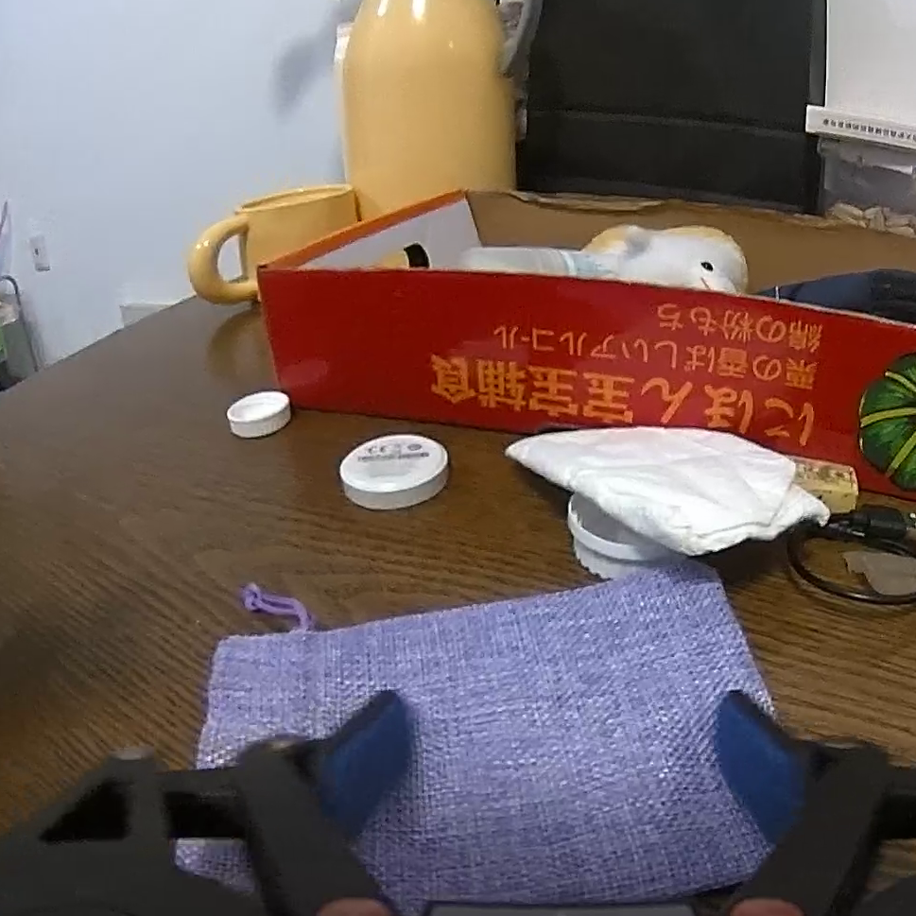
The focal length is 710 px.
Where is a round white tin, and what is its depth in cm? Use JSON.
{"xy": [392, 473], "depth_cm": 24.5}
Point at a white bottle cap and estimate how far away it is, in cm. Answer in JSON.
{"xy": [257, 416], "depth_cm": 28.8}
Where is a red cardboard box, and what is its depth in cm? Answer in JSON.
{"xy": [658, 374], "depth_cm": 25.0}
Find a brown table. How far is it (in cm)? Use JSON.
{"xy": [41, 620], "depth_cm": 19.2}
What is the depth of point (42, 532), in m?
0.235
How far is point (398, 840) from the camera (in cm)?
13.2
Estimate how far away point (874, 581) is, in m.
0.207
